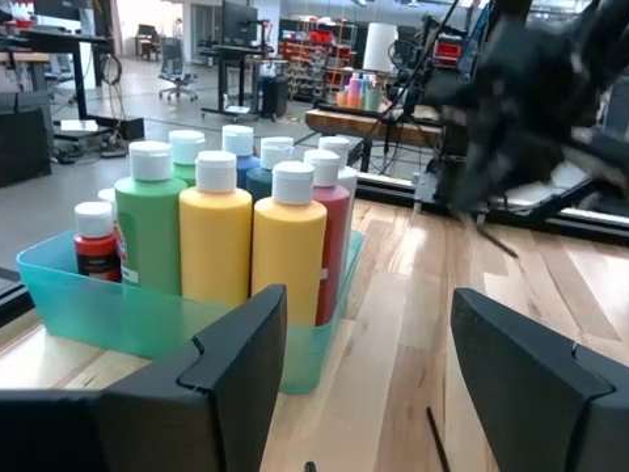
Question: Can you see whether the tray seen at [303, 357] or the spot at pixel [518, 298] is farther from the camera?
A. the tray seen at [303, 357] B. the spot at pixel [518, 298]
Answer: B.

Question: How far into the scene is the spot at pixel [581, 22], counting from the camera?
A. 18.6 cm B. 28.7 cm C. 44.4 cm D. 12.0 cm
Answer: B.

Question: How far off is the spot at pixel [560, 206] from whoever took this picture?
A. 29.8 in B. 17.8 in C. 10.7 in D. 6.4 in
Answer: A.

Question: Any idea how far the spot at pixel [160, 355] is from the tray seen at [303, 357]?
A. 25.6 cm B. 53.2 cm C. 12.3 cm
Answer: C.

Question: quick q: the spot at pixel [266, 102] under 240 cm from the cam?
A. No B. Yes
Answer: A.

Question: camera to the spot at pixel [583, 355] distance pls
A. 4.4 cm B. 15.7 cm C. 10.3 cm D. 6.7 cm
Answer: D.

